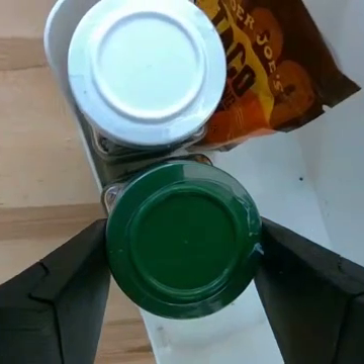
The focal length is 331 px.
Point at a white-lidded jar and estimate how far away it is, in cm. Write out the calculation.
Location: (147, 69)
Edges: (68, 76), (226, 76)
Size in pixels = 226 − 68 = 158 px
Real size ≈ 4.3 cm
Depth = focal length × real size ÷ size in pixels = 331 × 4.3 ÷ 158 = 9.0 cm
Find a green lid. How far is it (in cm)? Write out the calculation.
Location: (181, 240)
Edges: (183, 160), (183, 318)
Size in pixels = 318 − 160 = 158 px
Real size ≈ 4.4 cm
Depth = focal length × real size ÷ size in pixels = 331 × 4.4 ÷ 158 = 9.2 cm
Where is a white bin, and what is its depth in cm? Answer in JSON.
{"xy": [339, 182], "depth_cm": 20.0}
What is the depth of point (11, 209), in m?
0.192
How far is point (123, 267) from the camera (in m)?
0.090
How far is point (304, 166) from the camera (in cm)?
21.2
